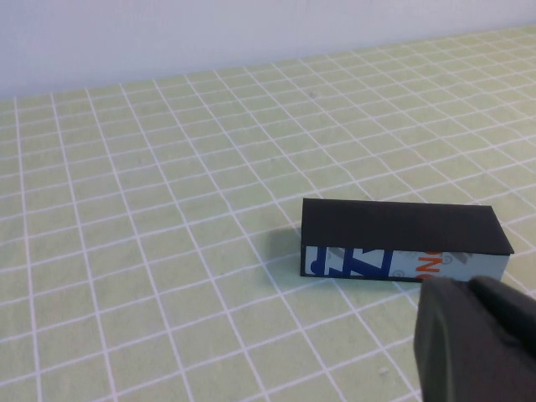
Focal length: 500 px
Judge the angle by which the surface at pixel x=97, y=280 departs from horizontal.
0 deg
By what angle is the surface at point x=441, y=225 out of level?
1 deg
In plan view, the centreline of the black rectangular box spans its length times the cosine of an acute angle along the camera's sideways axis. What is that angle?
5 deg
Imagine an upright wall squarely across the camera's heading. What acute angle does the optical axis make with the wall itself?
53 deg
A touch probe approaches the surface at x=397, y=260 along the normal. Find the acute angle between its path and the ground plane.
4 deg
